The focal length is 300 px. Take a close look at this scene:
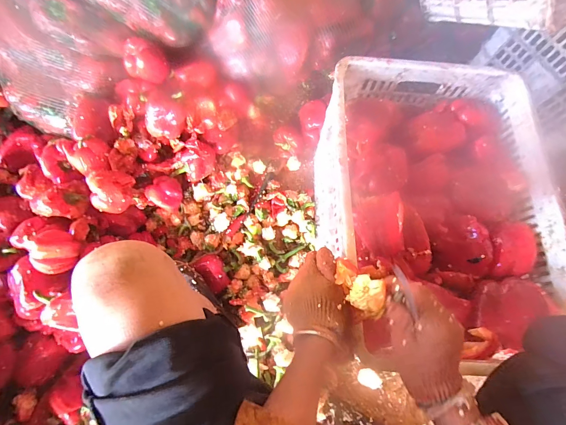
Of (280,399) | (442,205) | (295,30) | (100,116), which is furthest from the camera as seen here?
(100,116)

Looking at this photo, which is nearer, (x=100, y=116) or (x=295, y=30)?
(x=295, y=30)

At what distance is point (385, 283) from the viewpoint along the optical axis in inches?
13.52

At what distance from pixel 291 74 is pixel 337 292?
0.54 metres

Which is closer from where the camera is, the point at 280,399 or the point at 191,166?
the point at 280,399

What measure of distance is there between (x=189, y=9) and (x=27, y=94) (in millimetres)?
451

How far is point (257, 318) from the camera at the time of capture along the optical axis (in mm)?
621

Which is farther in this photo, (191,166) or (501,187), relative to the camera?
(191,166)

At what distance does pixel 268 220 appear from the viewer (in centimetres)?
70.7

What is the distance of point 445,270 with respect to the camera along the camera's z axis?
0.50m

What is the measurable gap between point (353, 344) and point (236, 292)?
1.114 feet

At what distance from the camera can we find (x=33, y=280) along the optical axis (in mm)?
596

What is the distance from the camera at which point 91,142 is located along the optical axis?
67.8 cm

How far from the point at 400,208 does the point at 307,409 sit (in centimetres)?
30.3

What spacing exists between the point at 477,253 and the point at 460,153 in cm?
18.5

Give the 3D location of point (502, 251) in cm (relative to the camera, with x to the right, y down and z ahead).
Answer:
(36.6, 6.4, 50.4)

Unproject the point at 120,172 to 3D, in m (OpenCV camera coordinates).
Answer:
(-0.360, -0.089, 0.667)

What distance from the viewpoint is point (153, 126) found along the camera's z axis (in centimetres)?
67.7

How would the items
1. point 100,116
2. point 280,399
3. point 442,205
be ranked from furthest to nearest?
point 100,116 → point 442,205 → point 280,399

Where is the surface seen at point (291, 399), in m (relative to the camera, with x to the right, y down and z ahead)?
(0.008, 0.179, 0.289)

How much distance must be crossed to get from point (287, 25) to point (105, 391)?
709 millimetres

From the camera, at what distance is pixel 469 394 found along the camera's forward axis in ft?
1.04

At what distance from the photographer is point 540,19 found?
50.5 cm
